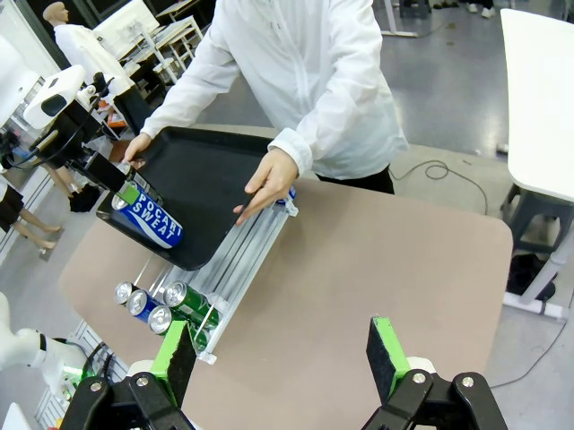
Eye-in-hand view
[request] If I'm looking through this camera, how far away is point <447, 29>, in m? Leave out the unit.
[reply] 2.44
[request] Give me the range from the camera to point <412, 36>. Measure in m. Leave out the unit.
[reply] 2.53
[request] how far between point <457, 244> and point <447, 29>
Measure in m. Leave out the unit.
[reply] 2.97
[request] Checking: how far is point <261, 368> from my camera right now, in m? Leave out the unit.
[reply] 0.60
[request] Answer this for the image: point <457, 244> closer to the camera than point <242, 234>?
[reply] Yes.
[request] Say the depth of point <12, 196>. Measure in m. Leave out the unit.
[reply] 2.16
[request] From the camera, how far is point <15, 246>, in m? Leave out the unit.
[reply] 3.19
